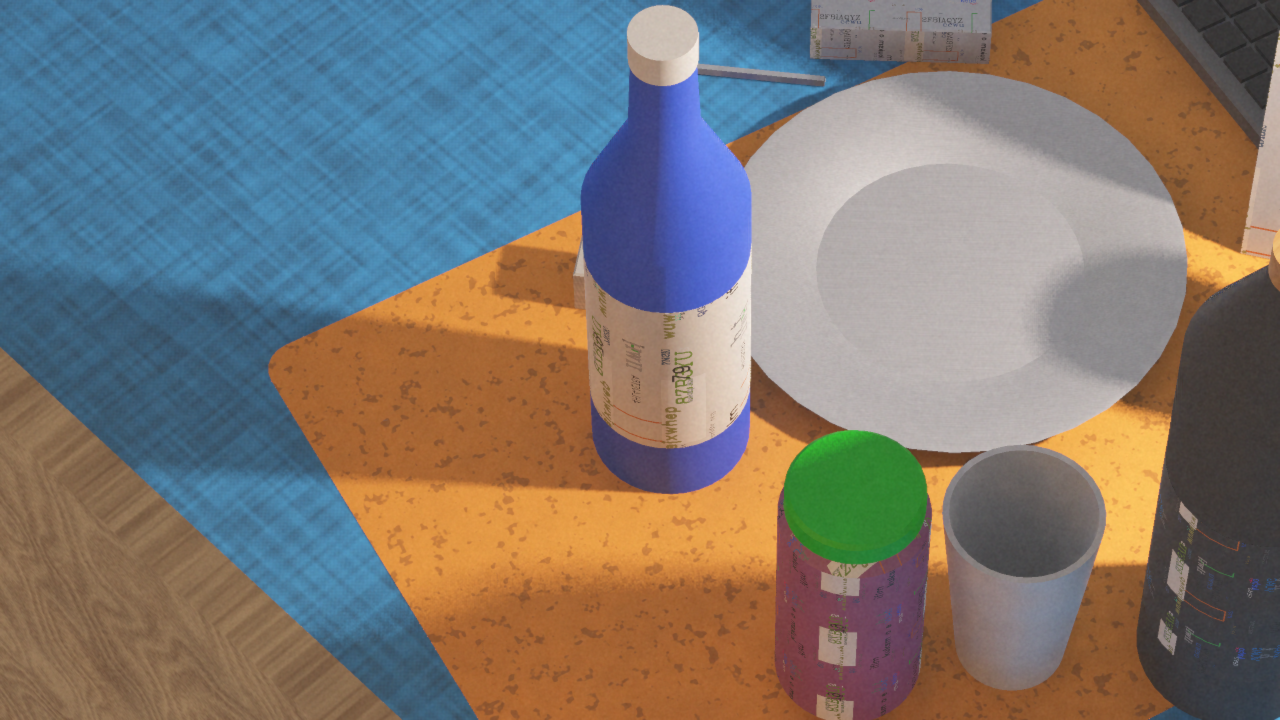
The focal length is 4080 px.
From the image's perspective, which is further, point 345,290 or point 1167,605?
point 345,290

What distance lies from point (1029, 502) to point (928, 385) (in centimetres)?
13.8

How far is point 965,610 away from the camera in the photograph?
6.009 ft

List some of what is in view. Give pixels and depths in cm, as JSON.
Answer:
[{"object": "bottle", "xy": [667, 276], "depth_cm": 179.7}, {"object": "jar", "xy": [851, 575], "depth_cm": 176.0}]

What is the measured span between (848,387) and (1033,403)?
0.089m

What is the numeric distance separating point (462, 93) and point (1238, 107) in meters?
0.393

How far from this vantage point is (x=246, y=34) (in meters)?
2.108

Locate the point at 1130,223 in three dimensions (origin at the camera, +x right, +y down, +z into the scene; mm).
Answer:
(242, -67, 2014)

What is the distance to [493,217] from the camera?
2.039 metres

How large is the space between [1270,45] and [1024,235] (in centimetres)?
16.9

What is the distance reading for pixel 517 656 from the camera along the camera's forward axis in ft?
6.216

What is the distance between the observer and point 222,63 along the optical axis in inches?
82.57

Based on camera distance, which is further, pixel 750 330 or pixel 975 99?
pixel 975 99

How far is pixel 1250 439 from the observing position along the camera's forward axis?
167.8 cm

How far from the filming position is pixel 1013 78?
6.831ft

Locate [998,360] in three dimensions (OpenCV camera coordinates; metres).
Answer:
(0.174, 0.000, 1.979)

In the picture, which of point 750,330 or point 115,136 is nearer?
point 750,330

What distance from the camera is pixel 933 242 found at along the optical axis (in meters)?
2.020
